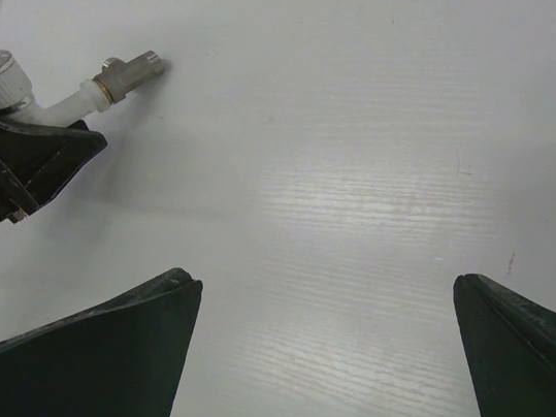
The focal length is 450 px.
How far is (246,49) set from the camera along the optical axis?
37.8cm

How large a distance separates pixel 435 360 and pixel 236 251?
0.170m

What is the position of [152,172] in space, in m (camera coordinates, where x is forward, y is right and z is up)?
(0.405, -0.108, 0.031)

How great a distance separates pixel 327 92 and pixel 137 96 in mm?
183

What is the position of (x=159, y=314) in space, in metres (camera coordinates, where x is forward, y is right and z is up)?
(0.119, -0.030, -0.027)

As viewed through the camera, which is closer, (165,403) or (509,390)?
(509,390)

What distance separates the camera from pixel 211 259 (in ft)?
1.203

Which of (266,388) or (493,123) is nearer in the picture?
(493,123)

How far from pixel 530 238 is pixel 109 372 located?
0.260m

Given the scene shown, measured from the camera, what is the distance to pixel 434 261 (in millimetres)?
289

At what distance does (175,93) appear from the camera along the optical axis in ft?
1.325

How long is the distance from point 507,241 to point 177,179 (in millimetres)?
264

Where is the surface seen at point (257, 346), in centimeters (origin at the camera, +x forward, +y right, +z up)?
(33.9, -1.5, -10.5)

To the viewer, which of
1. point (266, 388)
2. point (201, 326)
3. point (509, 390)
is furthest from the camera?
point (201, 326)

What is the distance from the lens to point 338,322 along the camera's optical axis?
31.4 centimetres

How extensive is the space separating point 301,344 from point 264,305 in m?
0.041

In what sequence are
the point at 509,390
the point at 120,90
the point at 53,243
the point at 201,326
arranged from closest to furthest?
the point at 509,390 → the point at 201,326 → the point at 120,90 → the point at 53,243

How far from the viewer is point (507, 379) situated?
97 mm

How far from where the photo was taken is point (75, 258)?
1.412 ft

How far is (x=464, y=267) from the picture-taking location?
0.280 m

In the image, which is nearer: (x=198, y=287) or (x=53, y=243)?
(x=198, y=287)

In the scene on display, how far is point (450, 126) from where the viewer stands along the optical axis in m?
0.296

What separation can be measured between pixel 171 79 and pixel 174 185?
0.095 metres
